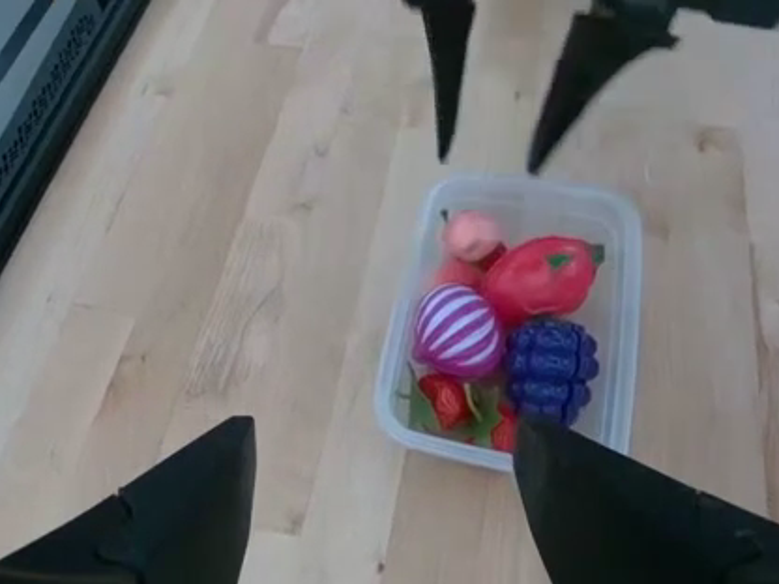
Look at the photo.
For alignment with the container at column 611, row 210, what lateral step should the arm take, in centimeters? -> About 14.7 centimeters to the right.
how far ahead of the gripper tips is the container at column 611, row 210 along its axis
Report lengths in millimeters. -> Approximately 254 millimeters.
